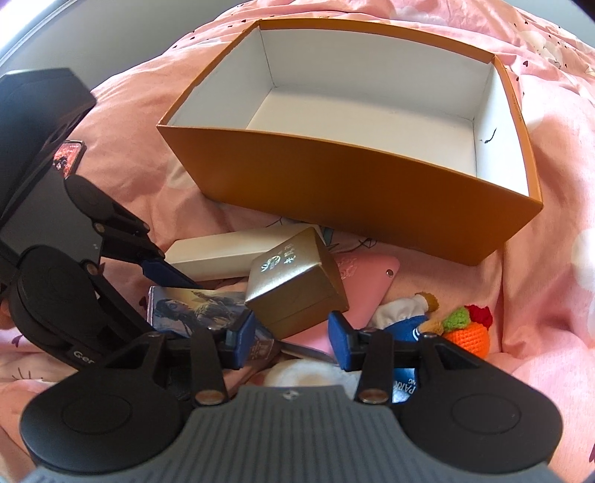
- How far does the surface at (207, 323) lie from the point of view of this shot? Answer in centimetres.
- The depth is 18.1cm.
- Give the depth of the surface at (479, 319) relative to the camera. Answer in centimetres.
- About 17.3cm from the camera.
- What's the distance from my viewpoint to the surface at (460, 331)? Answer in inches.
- Looks like 6.7in.
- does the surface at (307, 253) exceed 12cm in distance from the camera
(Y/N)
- Y.
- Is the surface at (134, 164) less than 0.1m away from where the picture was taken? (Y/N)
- N.
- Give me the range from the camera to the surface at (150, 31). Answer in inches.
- Estimated at 36.4in.
